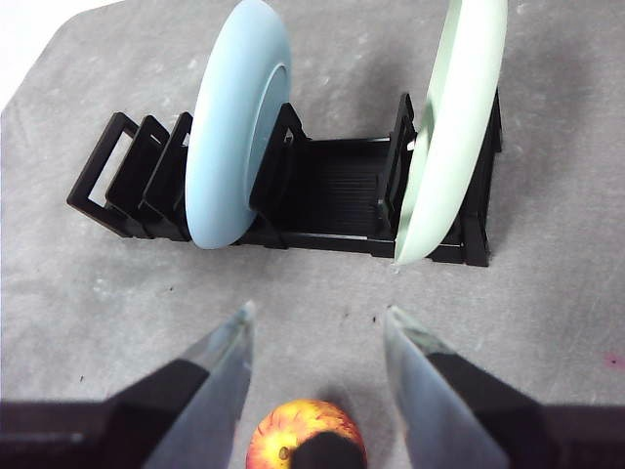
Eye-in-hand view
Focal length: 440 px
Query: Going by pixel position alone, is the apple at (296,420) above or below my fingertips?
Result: below
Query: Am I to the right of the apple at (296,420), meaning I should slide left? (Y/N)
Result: Y
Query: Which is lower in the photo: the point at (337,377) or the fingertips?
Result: the point at (337,377)
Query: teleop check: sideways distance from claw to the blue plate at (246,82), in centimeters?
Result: left 4.6 cm
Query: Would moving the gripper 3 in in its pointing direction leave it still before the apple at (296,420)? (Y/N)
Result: Y
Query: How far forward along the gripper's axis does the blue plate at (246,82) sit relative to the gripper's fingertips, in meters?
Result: 0.179 m
